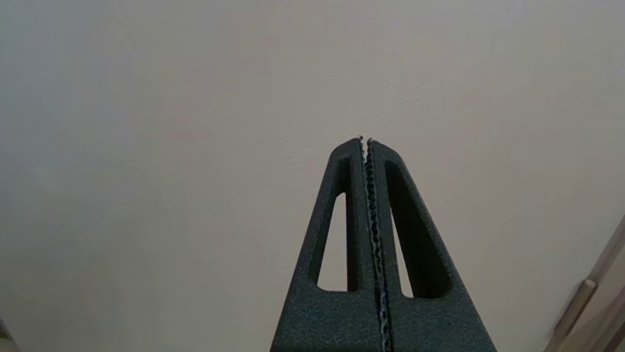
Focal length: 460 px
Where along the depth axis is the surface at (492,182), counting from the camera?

21.1 in

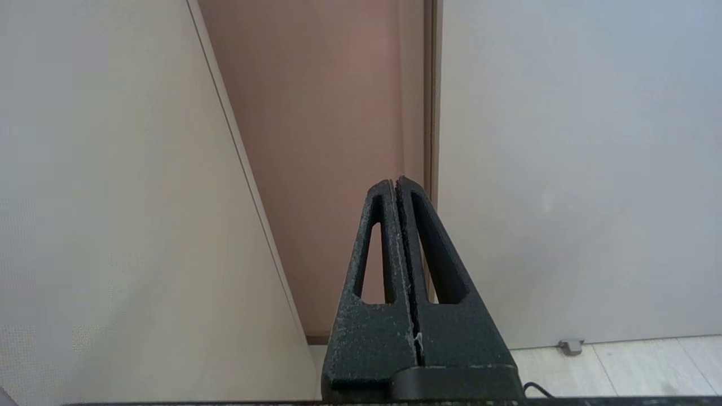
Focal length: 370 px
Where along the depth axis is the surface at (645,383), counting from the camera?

29.4 in

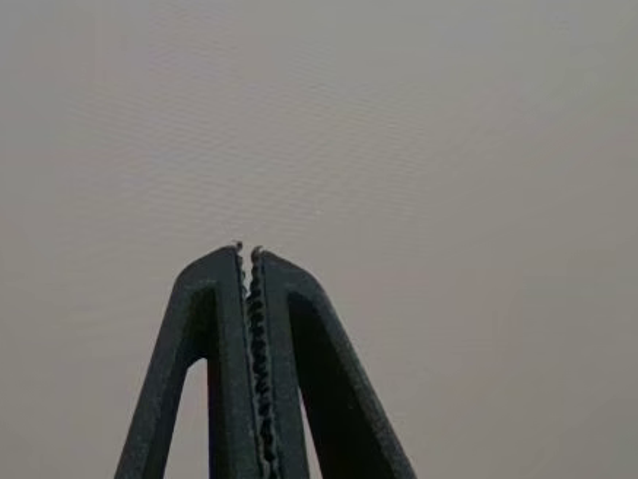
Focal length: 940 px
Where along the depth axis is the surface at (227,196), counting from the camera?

19.8 in

